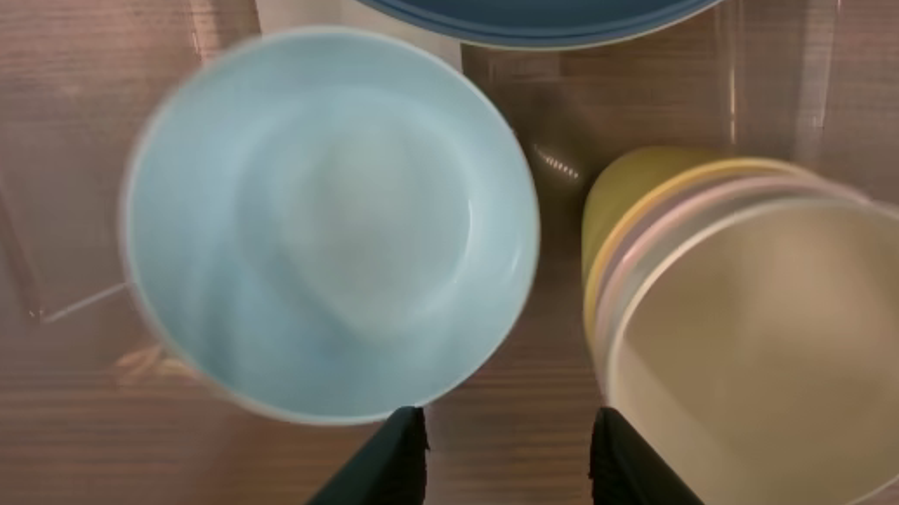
### Sighting down the gripper, is the light blue bowl at (332, 210) within 50 mm of that line?
A. Yes B. No
B

### I need the approach-axis distance from the fingertips to the light blue bowl at (332, 210).
A. 73 mm B. 226 mm C. 396 mm D. 129 mm
D

